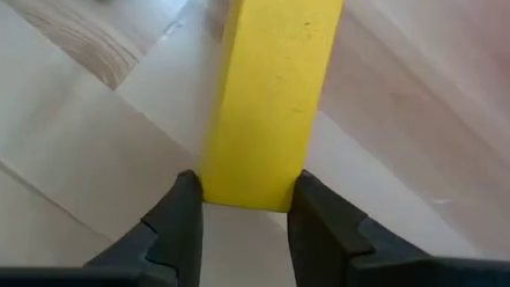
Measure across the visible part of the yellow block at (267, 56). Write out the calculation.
True size ≈ 2.5 cm
Edge pixels: (224, 48), (326, 67)
Size in the image = √((326 - 224)² + (67 - 48)²) = 104 px
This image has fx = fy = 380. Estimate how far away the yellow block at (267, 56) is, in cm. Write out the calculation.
Depth = focal length · true size / size in the image = 380 · 2.5 / 104 = 9.1 cm
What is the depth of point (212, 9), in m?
0.13
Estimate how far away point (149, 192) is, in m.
0.14
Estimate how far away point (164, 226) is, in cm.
7.3
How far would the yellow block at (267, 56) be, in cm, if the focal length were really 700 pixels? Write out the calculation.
Depth = focal length · true size / size in the image = 700 · 2.5 / 104 = 16.8 cm
